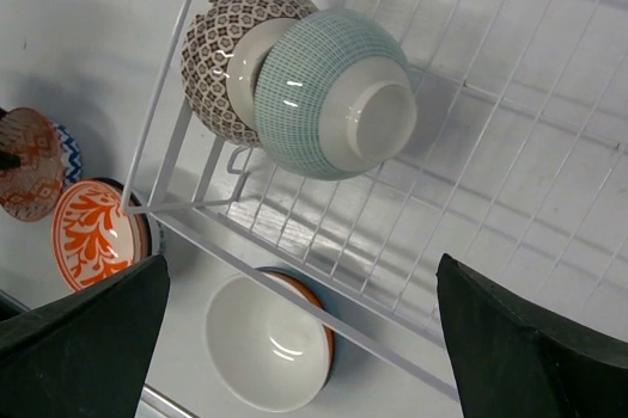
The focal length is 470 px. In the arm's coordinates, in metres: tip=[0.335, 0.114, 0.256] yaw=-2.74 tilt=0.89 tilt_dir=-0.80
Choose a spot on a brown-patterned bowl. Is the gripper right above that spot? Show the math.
Brown-patterned bowl: pixel (218, 44)
Where the gripper would land: (439, 214)
Error right in the picture ~ -0.111 m
Error up in the picture ~ 0.110 m
Picture right, in the arm's axes = (cos(yaw), sin(yaw)) = (cos(-2.74), sin(-2.74)) = (-0.920, -0.391)
Picture up, in the arm's axes = (-sin(yaw), cos(yaw)) = (0.391, -0.920)
Move = error right * picture right + error up * picture up = -0.111 * (-0.920, -0.391) + 0.110 * (0.391, -0.920) = (0.145, -0.058) m
New position = tip + move = (0.335, 0.114) + (0.145, -0.058) = (0.480, 0.056) m
Distance to move = sqrt(0.145**2 + (-0.058)**2) = 0.156 m
Lined up (within 0.02 m)? 0.156 >= 0.02, so no
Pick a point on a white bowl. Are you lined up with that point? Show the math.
White bowl: pixel (266, 343)
Where the gripper would land: (439, 214)
Error right in the picture ~ -0.149 m
Error up in the picture ~ -0.119 m
Picture right, in the arm's axes = (cos(yaw), sin(yaw)) = (cos(-2.74), sin(-2.74)) = (-0.920, -0.391)
Picture up, in the arm's axes = (-sin(yaw), cos(yaw)) = (0.391, -0.920)
Move = error right * picture right + error up * picture up = -0.149 * (-0.920, -0.391) + (-0.119) * (0.391, -0.920) = (0.091, 0.168) m
New position = tip + move = (0.335, 0.114) + (0.091, 0.168) = (0.426, 0.282) m
Distance to move = sqrt(0.091**2 + 0.168**2) = 0.191 m
Lined up (within 0.02 m)? 0.191 >= 0.02, so no
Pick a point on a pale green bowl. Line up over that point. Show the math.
Pale green bowl: pixel (331, 92)
Where the gripper would land: (439, 214)
Error right in the picture ~ -0.036 m
Error up in the picture ~ 0.075 m
Picture right, in the arm's axes = (cos(yaw), sin(yaw)) = (cos(-2.74), sin(-2.74)) = (-0.920, -0.391)
Picture up, in the arm's axes = (-sin(yaw), cos(yaw)) = (0.391, -0.920)
Move = error right * picture right + error up * picture up = -0.036 * (-0.920, -0.391) + 0.075 * (0.391, -0.920) = (0.062, -0.055) m
New position = tip + move = (0.335, 0.114) + (0.062, -0.055) = (0.397, 0.059) m
Distance to move = sqrt(0.062**2 + (-0.055)**2) = 0.083 m
Already lined up (within 0.02 m)? 0.083 >= 0.02, so no
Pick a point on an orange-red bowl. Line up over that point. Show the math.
Orange-red bowl: pixel (98, 235)
Where the gripper would land: (439, 214)
Error right in the picture ~ -0.336 m
Error up in the picture ~ -0.030 m
Picture right, in the arm's axes = (cos(yaw), sin(yaw)) = (cos(-2.74), sin(-2.74)) = (-0.920, -0.391)
Picture up, in the arm's axes = (-sin(yaw), cos(yaw)) = (0.391, -0.920)
Move = error right * picture right + error up * picture up = -0.336 * (-0.920, -0.391) + (-0.030) * (0.391, -0.920) = (0.297, 0.159) m
New position = tip + move = (0.335, 0.114) + (0.297, 0.159) = (0.632, 0.273) m
Distance to move = sqrt(0.297**2 + 0.159**2) = 0.337 m
Already lined up (within 0.02 m)? 0.337 >= 0.02, so no
